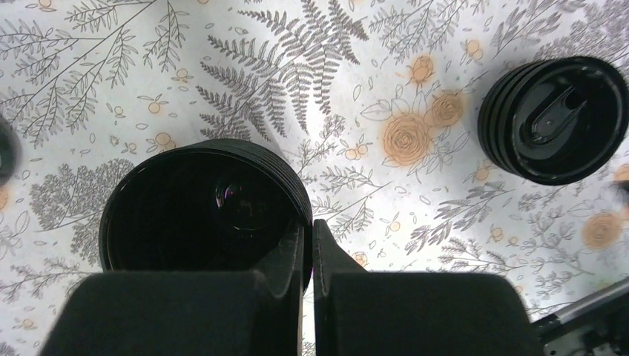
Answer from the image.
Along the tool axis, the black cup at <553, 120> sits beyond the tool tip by 4.2 in.
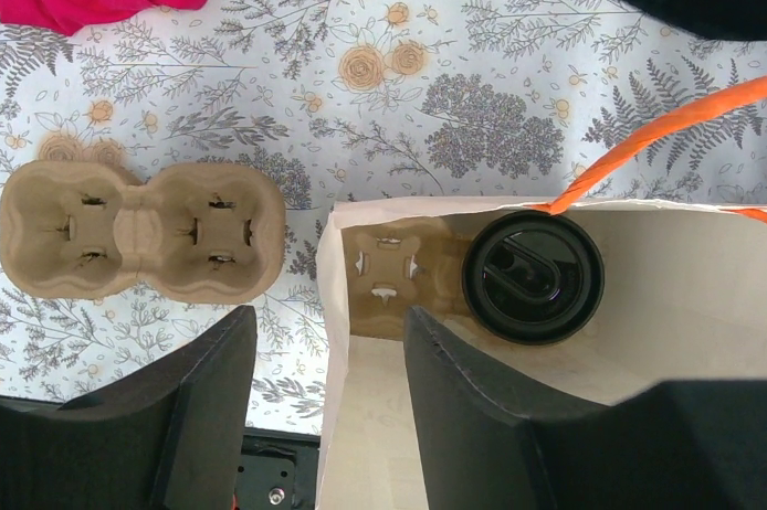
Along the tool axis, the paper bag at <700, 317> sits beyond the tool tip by 2.1 in.
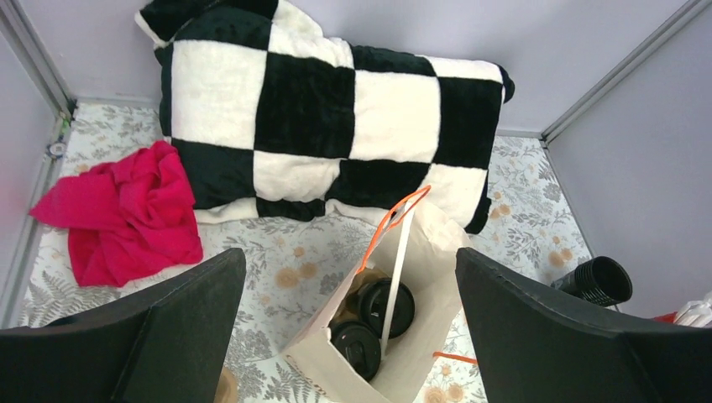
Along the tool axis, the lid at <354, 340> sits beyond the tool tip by 3.7 in.
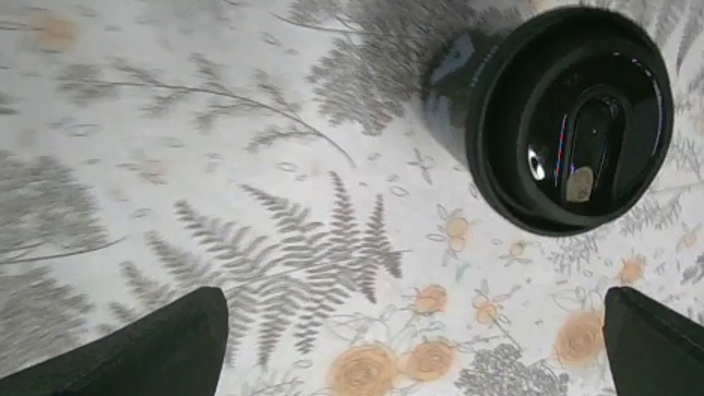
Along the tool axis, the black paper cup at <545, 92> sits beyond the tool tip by 3.7 in.
